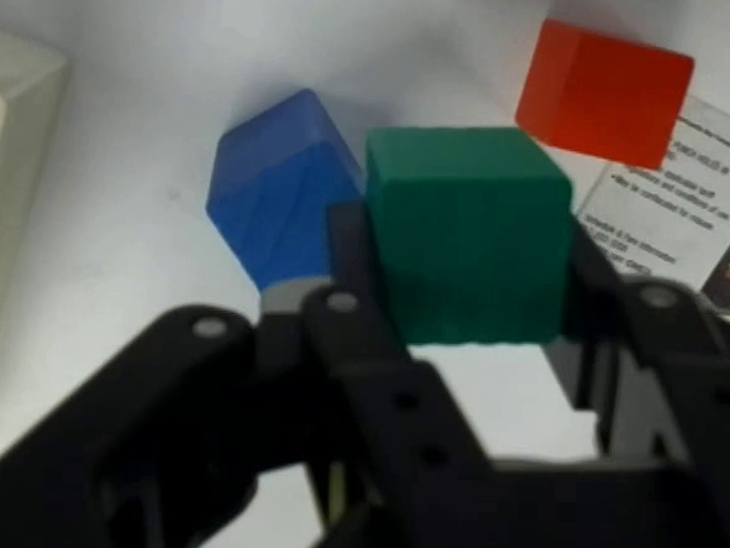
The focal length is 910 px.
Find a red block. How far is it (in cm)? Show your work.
Position in the image: (609, 97)
Endpoints: (525, 75), (678, 117)
Apparent size = √((678 − 525)² + (117 − 75)²) = 159 px
Real size ≈ 3.9 cm
Depth = focal length × real size ÷ apparent size = 910 × 3.9 ÷ 159 = 22.3 cm
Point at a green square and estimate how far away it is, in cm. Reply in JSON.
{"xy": [476, 254], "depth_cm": 14.2}
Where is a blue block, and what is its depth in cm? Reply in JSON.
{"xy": [282, 192], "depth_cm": 18.8}
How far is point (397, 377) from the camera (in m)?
0.102
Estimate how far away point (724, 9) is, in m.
0.238
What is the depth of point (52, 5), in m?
0.236
